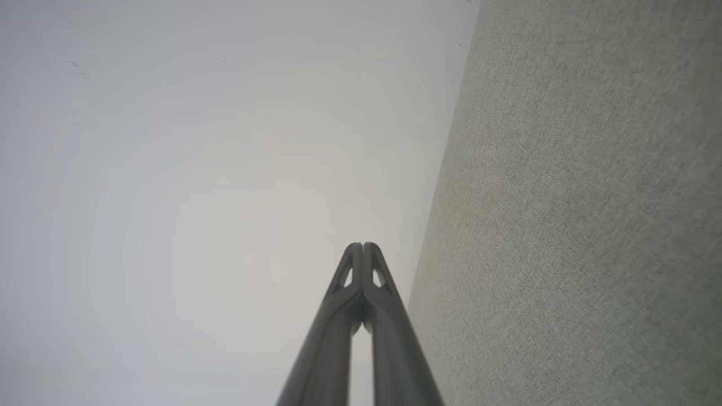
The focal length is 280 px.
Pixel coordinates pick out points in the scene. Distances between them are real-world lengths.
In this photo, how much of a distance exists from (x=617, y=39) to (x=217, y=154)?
0.638 m

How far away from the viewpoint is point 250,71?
522 mm

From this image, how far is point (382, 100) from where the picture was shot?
55.1cm

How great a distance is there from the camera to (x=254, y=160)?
1.988ft

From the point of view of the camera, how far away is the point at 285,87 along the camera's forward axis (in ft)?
1.762

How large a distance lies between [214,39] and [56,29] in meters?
0.300

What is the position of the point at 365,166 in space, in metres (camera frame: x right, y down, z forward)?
(0.012, -0.080, 0.618)

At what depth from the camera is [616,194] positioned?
13.2 centimetres

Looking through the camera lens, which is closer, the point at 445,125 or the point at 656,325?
the point at 656,325

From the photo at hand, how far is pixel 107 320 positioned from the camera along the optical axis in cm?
81.9

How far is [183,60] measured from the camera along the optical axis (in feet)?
1.670

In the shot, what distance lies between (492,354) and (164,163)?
68.9 centimetres

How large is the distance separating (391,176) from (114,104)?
586mm

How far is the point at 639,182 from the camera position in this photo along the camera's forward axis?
12.0 centimetres

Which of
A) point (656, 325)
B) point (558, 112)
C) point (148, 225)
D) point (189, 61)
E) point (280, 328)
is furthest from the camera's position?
point (280, 328)

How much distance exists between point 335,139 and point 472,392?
48.0 centimetres

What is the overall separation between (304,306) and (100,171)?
1.976 ft

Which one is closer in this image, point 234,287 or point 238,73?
point 238,73

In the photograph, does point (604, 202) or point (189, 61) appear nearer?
point (604, 202)

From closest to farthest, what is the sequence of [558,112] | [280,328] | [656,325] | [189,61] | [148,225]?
[656,325] < [558,112] < [189,61] < [148,225] < [280,328]

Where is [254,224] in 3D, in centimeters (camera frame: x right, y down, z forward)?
(-25.6, 5.4, 68.2)

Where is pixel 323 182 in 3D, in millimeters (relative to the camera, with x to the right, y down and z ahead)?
(-82, -46, 634)

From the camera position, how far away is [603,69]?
13.7cm
